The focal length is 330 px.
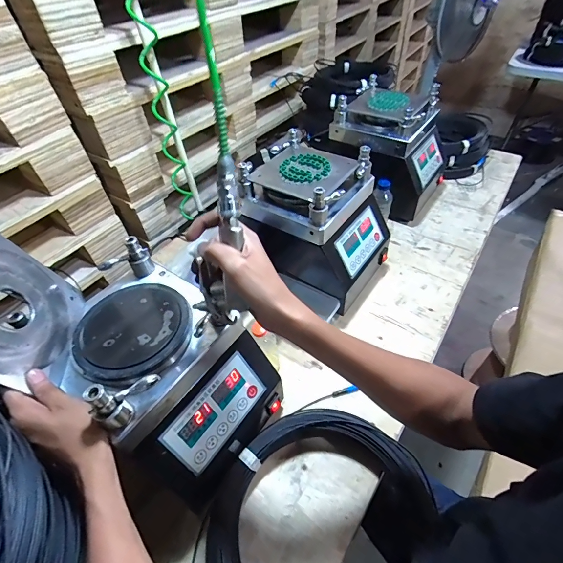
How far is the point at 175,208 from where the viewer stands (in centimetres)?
115.5

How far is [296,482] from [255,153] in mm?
1105

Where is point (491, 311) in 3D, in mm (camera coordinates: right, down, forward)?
(1085, 155, 1710)

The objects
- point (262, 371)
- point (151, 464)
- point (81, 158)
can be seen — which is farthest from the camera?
point (81, 158)

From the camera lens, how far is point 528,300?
0.949 meters

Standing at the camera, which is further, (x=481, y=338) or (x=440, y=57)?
(x=440, y=57)

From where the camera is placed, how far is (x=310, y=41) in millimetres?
1275

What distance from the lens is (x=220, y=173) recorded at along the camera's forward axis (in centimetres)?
32.3

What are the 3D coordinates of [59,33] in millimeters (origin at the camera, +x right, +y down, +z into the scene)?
(-442, -495, 660)

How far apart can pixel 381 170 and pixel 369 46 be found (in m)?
1.277

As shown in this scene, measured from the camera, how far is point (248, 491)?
1.740 ft

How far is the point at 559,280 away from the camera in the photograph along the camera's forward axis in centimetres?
99.9

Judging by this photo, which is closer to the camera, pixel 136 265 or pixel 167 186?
pixel 136 265

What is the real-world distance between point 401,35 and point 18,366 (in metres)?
2.487

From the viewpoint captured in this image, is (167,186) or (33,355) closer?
(33,355)

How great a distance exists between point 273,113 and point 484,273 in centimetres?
139.4

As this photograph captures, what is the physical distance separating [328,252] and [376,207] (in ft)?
0.621

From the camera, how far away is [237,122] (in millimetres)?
1144

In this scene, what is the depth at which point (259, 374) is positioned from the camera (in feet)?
1.717

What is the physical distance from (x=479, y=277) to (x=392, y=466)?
161.3 cm

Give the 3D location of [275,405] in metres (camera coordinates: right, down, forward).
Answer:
(-0.010, 0.212, 0.564)

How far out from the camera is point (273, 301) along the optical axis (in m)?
0.330

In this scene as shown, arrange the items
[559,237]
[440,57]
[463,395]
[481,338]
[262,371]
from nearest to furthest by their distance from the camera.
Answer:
[463,395] → [262,371] → [559,237] → [481,338] → [440,57]
